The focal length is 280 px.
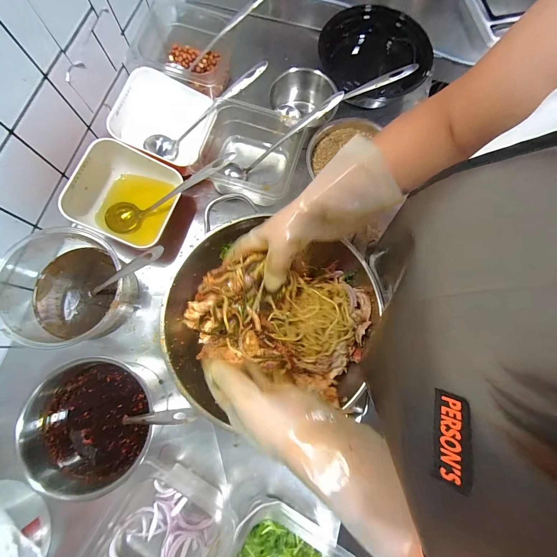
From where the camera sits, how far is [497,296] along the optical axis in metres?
0.192

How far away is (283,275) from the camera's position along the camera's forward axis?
39.5cm

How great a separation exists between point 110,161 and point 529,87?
1.868 ft

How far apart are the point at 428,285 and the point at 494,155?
104mm

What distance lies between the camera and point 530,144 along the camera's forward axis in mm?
176

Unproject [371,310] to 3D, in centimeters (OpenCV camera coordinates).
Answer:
(14.8, 5.1, 45.0)

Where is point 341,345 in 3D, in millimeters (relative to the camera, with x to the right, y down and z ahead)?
(99, 104, 439)

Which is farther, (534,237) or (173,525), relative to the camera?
(173,525)

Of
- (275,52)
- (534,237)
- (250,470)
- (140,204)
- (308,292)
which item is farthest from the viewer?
(275,52)

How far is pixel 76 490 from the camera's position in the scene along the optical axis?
0.372 m

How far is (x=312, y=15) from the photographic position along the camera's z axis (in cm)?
68.2

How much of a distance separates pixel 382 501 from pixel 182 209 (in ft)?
1.716

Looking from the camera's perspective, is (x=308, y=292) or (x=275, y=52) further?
(x=275, y=52)

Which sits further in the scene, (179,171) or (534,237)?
(179,171)

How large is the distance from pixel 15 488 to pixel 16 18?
683 mm

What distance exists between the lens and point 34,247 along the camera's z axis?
17.33 inches

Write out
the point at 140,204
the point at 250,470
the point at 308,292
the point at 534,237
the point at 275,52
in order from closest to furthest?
the point at 534,237 → the point at 308,292 → the point at 250,470 → the point at 140,204 → the point at 275,52

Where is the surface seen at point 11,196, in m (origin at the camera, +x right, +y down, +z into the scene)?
(-0.424, -0.130, 0.448)

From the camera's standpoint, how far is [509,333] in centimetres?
18.1

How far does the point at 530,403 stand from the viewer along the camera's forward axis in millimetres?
167

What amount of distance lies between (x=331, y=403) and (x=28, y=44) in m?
0.645

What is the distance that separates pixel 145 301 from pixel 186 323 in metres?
0.117

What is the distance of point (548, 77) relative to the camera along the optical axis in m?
0.199
